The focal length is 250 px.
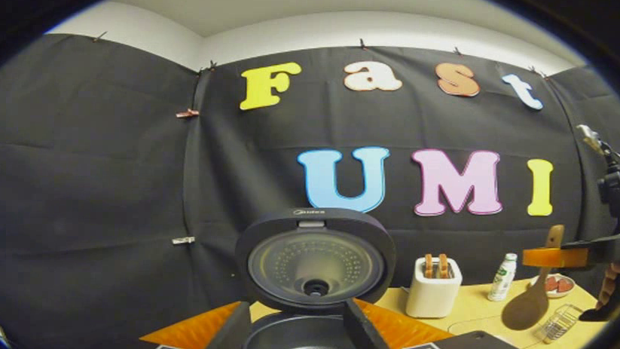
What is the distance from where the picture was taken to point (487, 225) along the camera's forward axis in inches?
27.97

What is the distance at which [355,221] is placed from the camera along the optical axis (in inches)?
11.73

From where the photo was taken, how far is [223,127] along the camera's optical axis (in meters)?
0.983

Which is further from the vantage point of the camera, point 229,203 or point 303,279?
point 229,203

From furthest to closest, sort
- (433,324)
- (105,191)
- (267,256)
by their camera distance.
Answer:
(105,191), (433,324), (267,256)

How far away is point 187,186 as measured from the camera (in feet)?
3.201

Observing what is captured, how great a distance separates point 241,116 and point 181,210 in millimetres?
540

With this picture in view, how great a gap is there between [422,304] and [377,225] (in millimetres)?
417

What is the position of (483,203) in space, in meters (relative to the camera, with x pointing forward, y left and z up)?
(0.721, -0.647, -0.091)

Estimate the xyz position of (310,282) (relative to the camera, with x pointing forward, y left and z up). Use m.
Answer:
(0.369, -0.003, -0.206)

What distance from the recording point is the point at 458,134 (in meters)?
0.769

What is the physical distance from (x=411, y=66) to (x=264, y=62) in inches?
24.80

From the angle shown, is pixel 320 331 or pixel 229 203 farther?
pixel 229 203

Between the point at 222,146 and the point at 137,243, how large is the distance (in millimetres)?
568

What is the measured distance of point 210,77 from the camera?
1.038m

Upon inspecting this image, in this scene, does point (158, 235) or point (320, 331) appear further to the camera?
point (158, 235)

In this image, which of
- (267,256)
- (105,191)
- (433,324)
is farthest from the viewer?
(105,191)

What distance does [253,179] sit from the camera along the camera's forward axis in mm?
927

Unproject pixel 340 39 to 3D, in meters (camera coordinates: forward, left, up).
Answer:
(0.973, -0.151, 0.736)

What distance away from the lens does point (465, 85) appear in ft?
2.536

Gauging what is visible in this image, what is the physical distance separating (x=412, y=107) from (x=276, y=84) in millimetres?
562

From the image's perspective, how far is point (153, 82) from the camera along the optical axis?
0.835 meters

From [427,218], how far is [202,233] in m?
0.919
